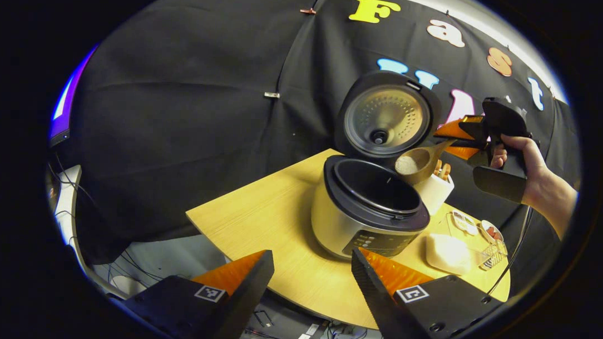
Operator: Along the viewing direction, how far away is the surface at 424,60? Don't use digits.
Robot: Fifty-seven centimetres.
Operator: Out of the surface at 286,159 and the surface at 409,253, which is closer in?
Robot: The surface at 409,253.
Operator: Does the camera see the surface at 307,64 from a shorter distance than the surface at 304,297? Reply YES or NO.
Robot: NO.
Operator: Depth to the surface at 334,99, please. Don't use digits.
Robot: Eighty-six centimetres.
Operator: Distance of the surface at 420,131 from the lens? Don't use digits.
Robot: Thirty-five centimetres.
